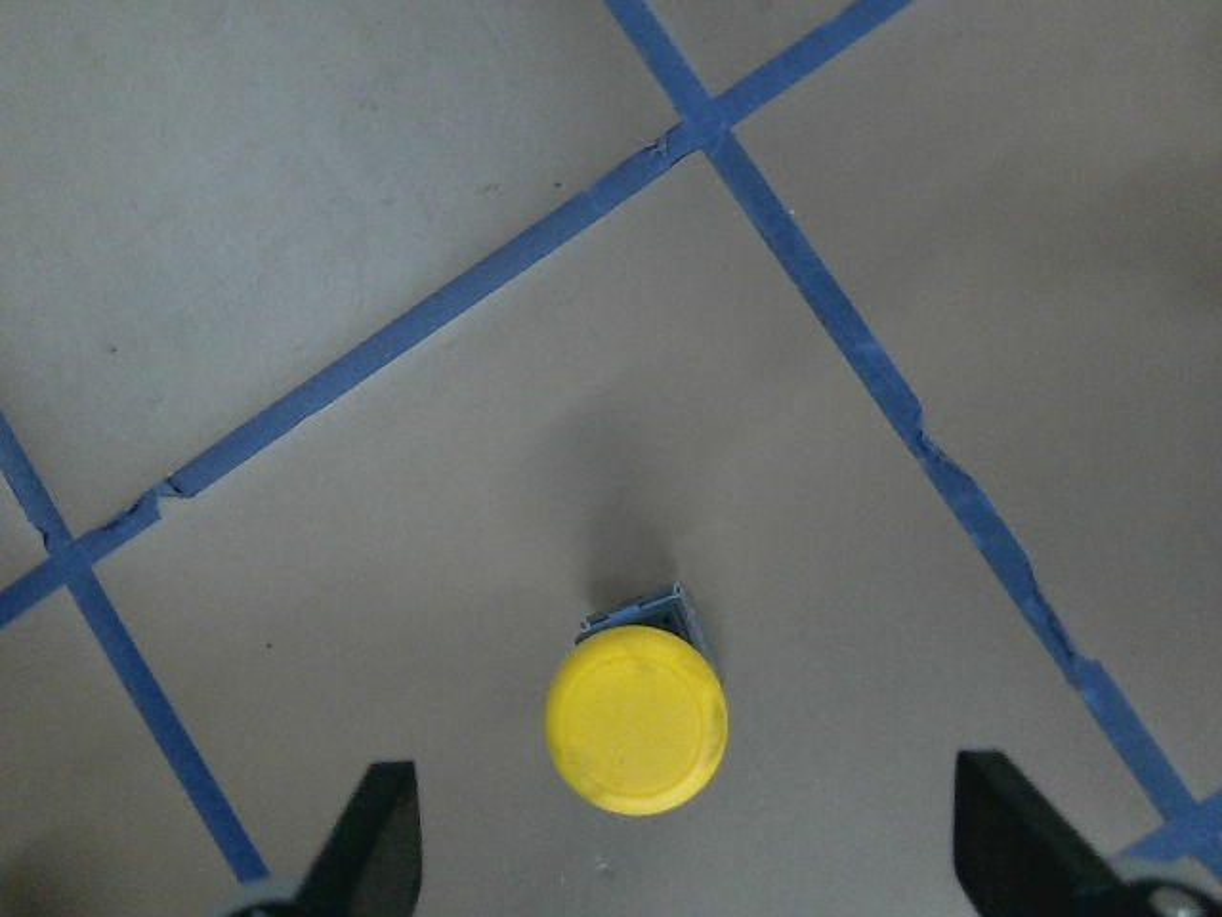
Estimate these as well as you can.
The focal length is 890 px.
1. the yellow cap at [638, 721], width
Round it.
about 4 cm
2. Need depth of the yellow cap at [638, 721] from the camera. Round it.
about 19 cm
